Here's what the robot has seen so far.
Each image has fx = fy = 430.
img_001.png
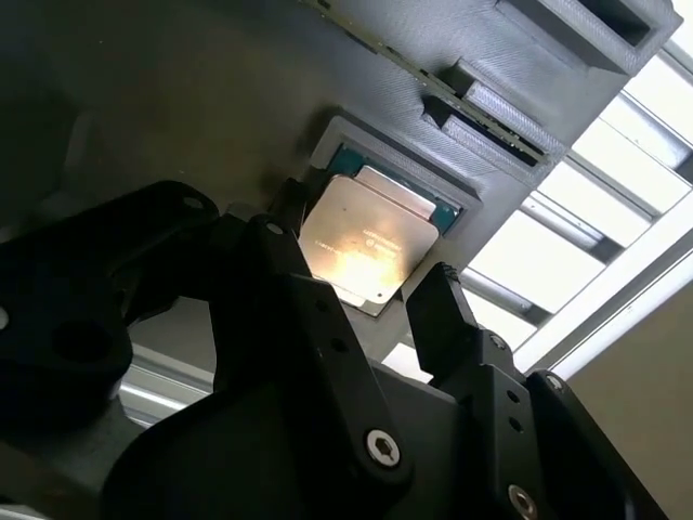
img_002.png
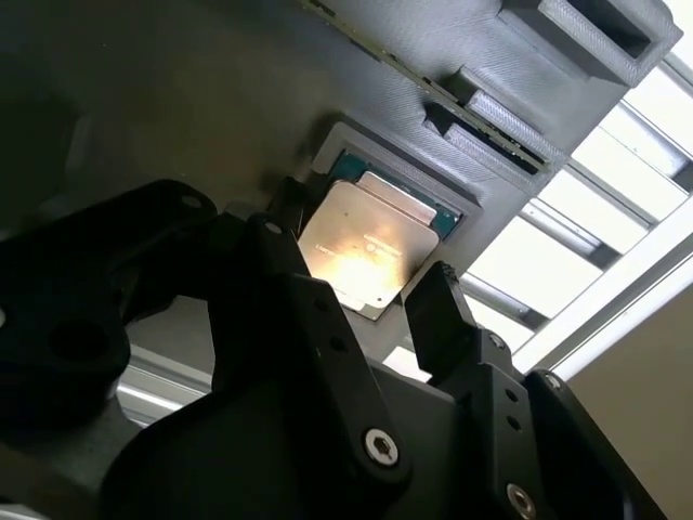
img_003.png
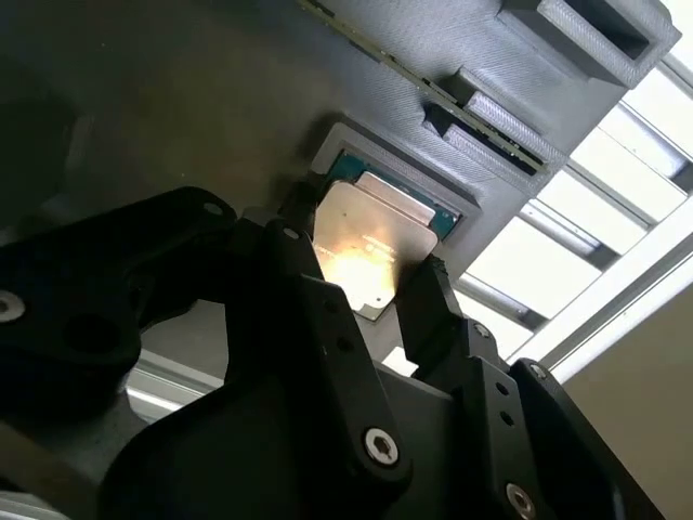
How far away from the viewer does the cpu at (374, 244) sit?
approx. 145 mm
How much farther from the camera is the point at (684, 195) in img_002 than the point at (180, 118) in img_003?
25 mm
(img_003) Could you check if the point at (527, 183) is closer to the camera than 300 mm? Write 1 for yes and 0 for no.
1
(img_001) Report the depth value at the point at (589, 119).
approx. 138 mm
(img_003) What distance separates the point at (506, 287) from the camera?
approx. 182 mm
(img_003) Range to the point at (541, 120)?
approx. 137 mm
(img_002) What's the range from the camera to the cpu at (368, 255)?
approx. 147 mm
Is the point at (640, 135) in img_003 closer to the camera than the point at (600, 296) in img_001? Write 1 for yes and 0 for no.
1
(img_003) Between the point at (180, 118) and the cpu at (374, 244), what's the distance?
approx. 75 mm
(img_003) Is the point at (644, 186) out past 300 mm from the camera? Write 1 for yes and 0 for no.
0
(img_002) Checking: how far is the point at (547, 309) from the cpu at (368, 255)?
approx. 95 mm
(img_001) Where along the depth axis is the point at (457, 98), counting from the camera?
approx. 115 mm
